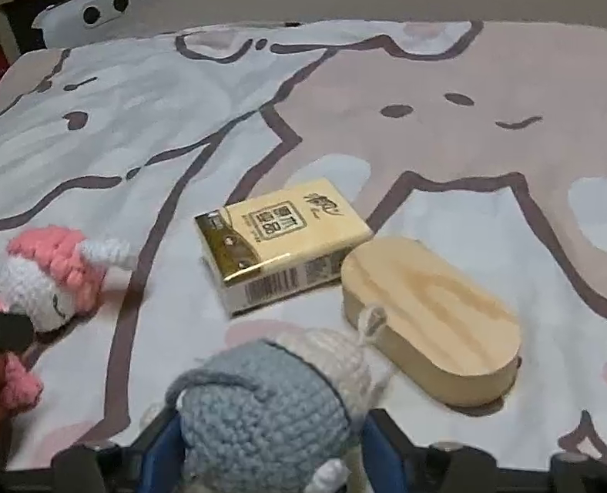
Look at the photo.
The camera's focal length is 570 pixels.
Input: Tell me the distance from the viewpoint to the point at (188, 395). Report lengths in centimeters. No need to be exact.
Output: I'd estimate 13 centimeters.
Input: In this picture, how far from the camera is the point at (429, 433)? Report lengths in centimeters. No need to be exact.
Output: 20 centimeters.
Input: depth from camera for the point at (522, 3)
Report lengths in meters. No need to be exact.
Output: Maybe 0.58 meters.
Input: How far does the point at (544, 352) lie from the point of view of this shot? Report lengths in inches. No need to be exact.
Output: Around 9 inches.
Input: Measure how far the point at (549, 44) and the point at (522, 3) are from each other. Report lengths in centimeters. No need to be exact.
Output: 19 centimeters or so.
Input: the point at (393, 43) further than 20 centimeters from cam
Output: yep
